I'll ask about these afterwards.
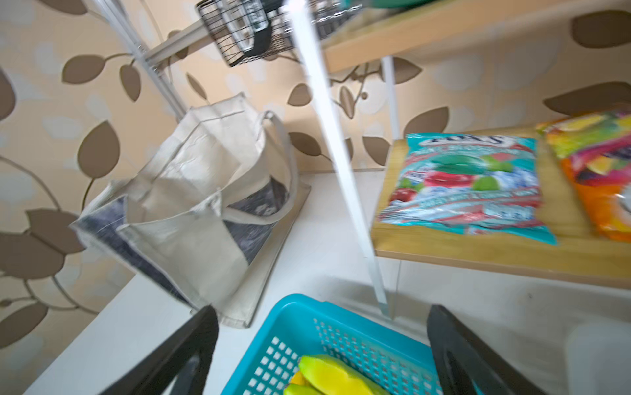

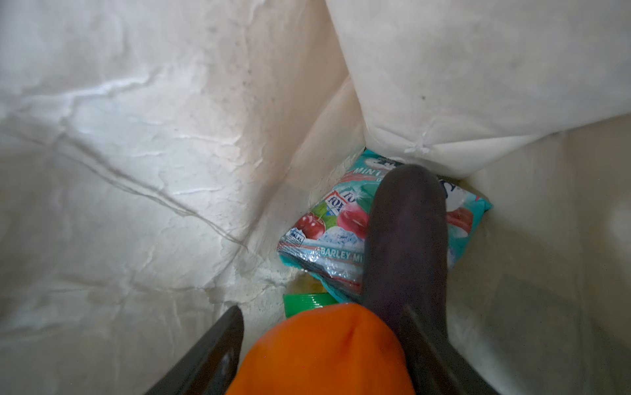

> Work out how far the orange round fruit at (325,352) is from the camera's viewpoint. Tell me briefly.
7.2 centimetres.
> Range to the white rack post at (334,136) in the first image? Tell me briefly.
The camera is 15.0 centimetres from the white rack post at (334,136) in the first image.
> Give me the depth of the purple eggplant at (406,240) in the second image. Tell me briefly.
Around 11.6 centimetres.
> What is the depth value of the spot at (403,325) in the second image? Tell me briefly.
Maybe 9.2 centimetres.
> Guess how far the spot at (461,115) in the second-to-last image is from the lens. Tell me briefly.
The spot at (461,115) in the second-to-last image sits about 45.9 centimetres away.
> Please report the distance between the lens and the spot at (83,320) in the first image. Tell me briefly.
Estimated at 58.3 centimetres.
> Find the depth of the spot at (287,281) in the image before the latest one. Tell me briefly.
The depth is 43.1 centimetres.
